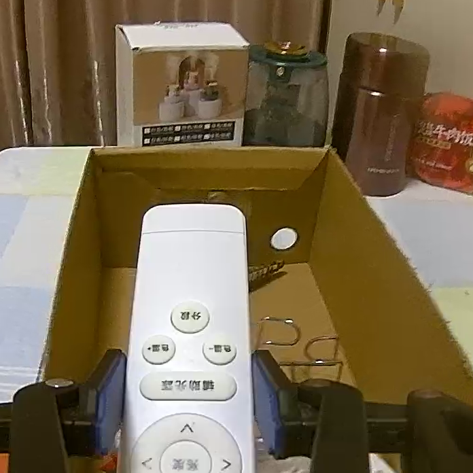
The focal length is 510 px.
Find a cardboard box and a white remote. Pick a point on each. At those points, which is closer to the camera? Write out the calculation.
Cardboard box: pixel (179, 74), depth: about 52.7 cm
White remote: pixel (187, 424), depth: about 13.5 cm
Comparison: 13.5 < 52.7
Closer to the camera: white remote
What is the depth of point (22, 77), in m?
1.420
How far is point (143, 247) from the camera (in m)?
0.181
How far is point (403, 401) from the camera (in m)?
0.290
